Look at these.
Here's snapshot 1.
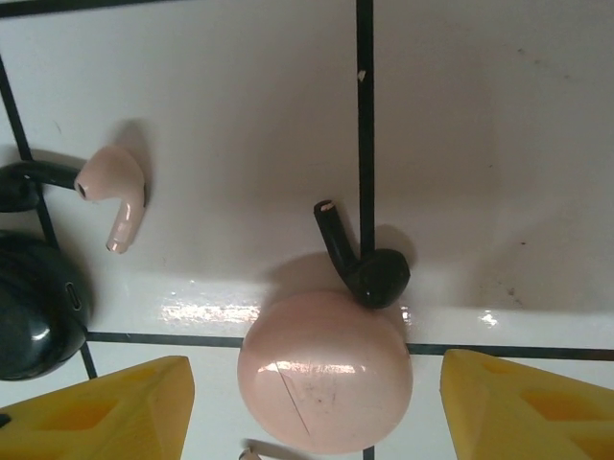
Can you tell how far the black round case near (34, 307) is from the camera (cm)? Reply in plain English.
Looks like 11.0 cm.
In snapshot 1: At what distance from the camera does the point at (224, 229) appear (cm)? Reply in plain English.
Roughly 11.0 cm from the viewpoint.
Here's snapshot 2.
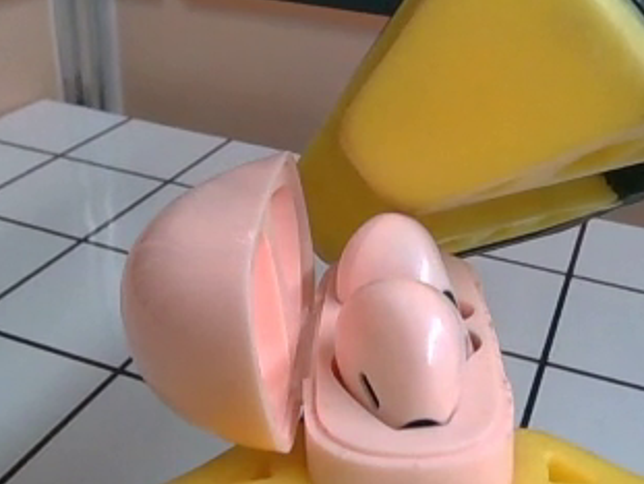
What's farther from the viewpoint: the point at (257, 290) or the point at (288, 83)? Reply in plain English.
The point at (288, 83), it's more distant.
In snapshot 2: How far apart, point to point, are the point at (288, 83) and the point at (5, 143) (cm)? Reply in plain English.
Best guess: 24.0 cm.
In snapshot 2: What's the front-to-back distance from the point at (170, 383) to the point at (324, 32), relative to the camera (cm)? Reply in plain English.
Around 61.9 cm, I think.
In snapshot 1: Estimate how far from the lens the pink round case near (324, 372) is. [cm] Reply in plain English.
About 9.9 cm from the camera.
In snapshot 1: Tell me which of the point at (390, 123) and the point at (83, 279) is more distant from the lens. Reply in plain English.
Looks like the point at (83, 279).
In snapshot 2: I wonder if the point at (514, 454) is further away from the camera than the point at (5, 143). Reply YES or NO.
NO
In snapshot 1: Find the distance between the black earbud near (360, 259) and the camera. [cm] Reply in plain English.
Estimated at 10.3 cm.
